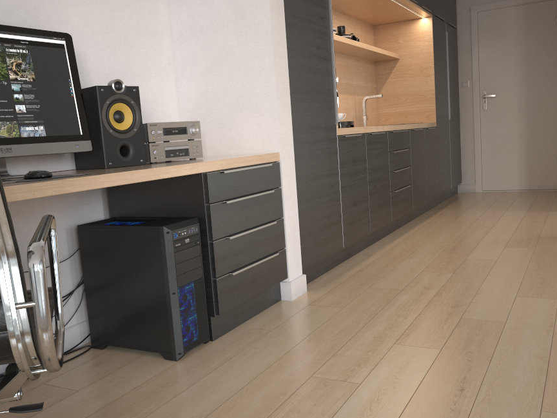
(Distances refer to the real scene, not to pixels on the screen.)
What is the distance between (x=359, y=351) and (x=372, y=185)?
2016mm

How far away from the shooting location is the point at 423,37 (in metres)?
5.66

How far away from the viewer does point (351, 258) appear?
12.3 feet

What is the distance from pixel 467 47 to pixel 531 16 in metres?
0.73

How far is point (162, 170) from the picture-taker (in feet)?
6.69

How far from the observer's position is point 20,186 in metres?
1.52

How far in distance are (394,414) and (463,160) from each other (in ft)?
18.5

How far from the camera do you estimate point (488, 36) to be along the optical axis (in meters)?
6.51

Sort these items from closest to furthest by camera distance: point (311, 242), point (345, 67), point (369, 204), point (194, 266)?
point (194, 266) → point (311, 242) → point (369, 204) → point (345, 67)

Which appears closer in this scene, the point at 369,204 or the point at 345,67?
the point at 369,204

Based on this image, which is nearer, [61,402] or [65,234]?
[61,402]

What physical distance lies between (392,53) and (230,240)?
3802 mm

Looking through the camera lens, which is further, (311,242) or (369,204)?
(369,204)

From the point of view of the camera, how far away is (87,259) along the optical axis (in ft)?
7.66

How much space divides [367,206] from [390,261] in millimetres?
499

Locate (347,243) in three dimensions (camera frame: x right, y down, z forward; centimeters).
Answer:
(44, 22, 361)

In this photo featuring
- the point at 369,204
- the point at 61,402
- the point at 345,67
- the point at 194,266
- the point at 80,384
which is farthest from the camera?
the point at 345,67

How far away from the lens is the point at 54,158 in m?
2.35

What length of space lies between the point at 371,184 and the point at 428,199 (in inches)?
63.7

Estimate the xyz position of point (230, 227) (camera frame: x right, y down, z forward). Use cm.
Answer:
(-20, 8, 243)

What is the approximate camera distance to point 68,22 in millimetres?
2417

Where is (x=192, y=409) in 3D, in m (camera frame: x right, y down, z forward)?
(-0.27, 0.63, 1.79)

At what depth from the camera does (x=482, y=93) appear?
21.7 ft
